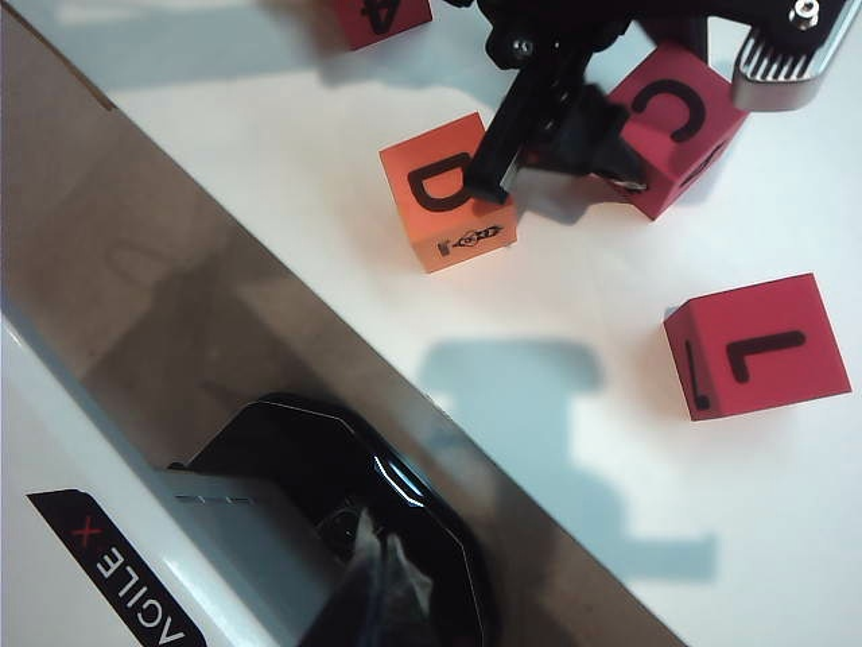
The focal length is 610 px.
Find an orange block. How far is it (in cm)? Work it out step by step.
Location: (450, 228)
Edges: (426, 132), (473, 254)
Size in pixels = sqrt((473 - 426)^2 + (254 - 132)^2) = 131 px
Physical size: about 6.5 cm
Distance = focal length * physical size / size in pixels = 610 * 6.5 / 131 = 30.3 cm
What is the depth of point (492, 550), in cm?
104.3
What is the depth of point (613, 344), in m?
0.309
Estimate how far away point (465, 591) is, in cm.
91.7
